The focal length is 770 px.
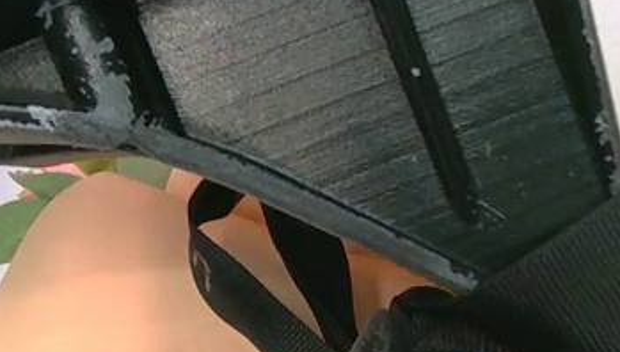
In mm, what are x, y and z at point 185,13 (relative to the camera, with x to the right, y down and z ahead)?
(-16, -21, 105)

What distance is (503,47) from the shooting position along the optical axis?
0.339ft

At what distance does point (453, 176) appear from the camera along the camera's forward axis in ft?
0.345

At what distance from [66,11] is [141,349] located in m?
0.122

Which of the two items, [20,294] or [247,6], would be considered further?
[20,294]

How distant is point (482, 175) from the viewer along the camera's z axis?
105 millimetres

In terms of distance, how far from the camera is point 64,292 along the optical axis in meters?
0.216

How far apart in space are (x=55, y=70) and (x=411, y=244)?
0.052m

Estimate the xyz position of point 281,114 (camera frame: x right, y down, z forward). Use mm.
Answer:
(-3, -8, 106)

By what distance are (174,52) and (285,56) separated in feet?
0.047

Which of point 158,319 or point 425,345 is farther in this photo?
point 158,319

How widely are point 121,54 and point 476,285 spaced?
5.6 centimetres

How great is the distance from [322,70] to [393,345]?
0.148ft

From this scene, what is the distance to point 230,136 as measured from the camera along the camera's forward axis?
10.6 centimetres

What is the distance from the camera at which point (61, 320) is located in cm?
21.3

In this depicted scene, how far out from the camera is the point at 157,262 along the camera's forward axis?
21.1 centimetres

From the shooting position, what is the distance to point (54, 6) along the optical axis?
101 millimetres

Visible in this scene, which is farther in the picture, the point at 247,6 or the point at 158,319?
the point at 158,319

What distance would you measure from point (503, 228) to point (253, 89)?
0.129ft

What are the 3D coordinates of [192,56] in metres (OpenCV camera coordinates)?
(-0.015, -0.016, 0.105)

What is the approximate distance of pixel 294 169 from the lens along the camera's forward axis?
0.105 meters
